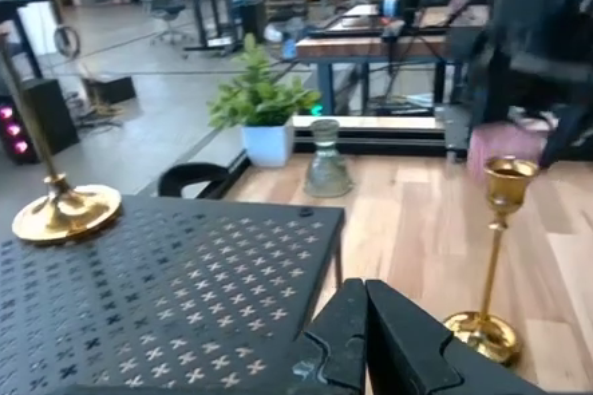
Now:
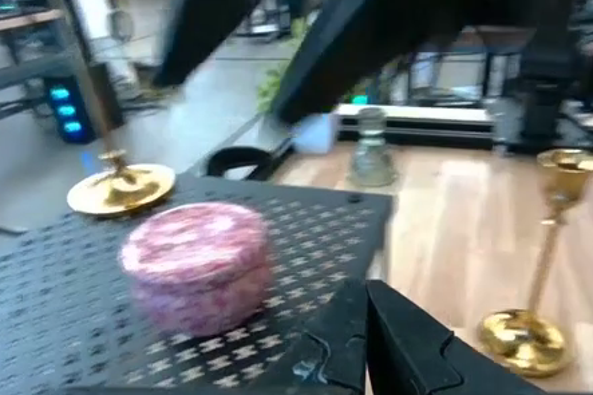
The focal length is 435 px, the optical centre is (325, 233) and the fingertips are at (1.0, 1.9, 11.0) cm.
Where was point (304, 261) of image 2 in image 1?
[255, 278]
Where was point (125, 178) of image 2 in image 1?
[68, 202]
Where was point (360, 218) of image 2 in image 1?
[311, 232]
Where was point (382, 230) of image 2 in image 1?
[336, 242]
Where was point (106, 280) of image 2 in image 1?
[48, 310]
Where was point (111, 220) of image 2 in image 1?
[55, 246]
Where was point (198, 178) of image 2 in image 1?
[150, 198]
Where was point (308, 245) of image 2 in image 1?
[260, 262]
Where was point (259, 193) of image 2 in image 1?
[208, 211]
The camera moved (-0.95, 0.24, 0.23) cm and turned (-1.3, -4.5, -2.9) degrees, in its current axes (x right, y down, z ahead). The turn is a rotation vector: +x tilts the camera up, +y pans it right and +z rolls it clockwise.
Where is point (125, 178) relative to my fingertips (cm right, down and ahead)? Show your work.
Same point in image 1: (68, 202)
Lens distortion: small, but there's too little parallax to triangulate reliably
Depth by eye ≈ 30.0 cm
Right of the camera = (x - centre x) × depth / focal length = (125 - 325) × 30.0 / 435 = -13.8 cm
Down from the camera = (y - centre y) × depth / focal length = (178 - 233) × 30.0 / 435 = -3.8 cm
From the fingertips = (right, down, depth) - fingertips = (-13.8, -3.8, 30.0) - (1.0, 1.9, 11.0) = (-14.8, -5.7, 19.0) cm
If I closed now, would that point be between the fingertips? no
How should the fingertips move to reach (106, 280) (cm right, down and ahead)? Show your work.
Same point in image 1: (48, 310)
Lens distortion: small, but there's too little parallax to triangulate reliably
Depth by eye ≈ 23.5 cm
Right of the camera = (x - centre x) × depth / focal length = (106 - 325) × 23.5 / 435 = -11.8 cm
Down from the camera = (y - centre y) × depth / focal length = (280 - 233) × 23.5 / 435 = 2.5 cm
From the fingertips = (right, down, depth) - fingertips = (-11.8, 2.5, 23.5) - (1.0, 1.9, 11.0) = (-12.8, 0.6, 12.5) cm
If I closed now, would that point be between the fingertips? no
